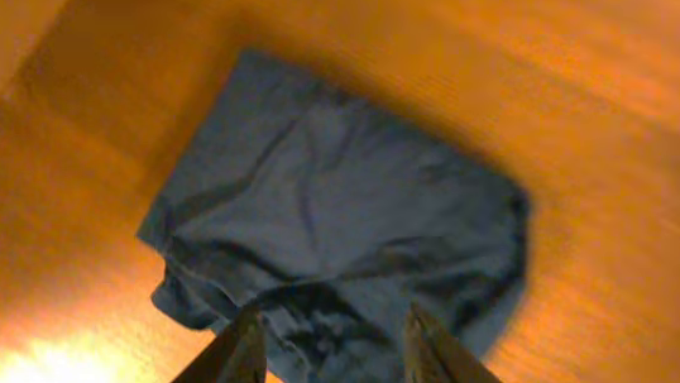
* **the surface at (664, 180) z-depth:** 0.362 meters
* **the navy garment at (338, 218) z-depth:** 0.330 meters
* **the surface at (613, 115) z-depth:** 0.374 meters
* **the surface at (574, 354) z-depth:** 0.344 meters
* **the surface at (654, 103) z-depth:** 0.373 meters
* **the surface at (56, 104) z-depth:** 0.412 meters
